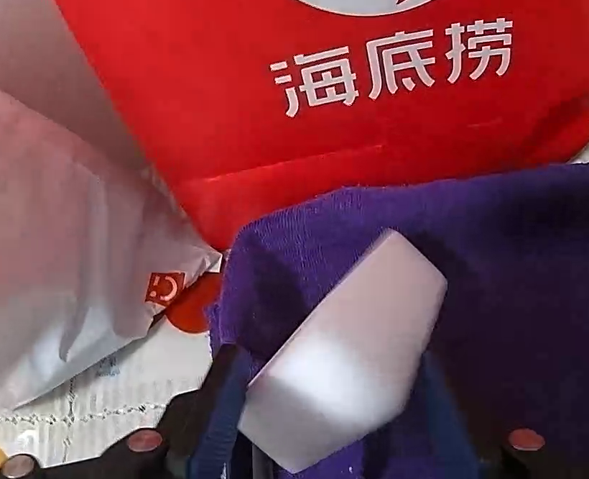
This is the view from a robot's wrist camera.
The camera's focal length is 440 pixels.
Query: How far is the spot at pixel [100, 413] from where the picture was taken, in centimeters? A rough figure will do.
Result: roughly 20 cm
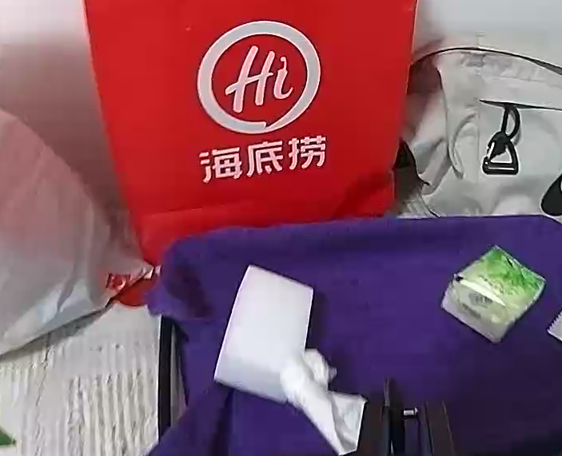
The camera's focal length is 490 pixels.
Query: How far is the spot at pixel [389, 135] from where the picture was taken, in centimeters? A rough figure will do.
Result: roughly 38 cm
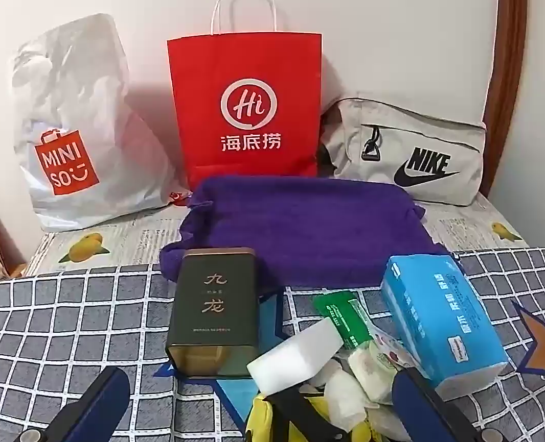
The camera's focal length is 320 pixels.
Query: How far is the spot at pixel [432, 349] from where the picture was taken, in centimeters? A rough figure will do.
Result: roughly 24 cm
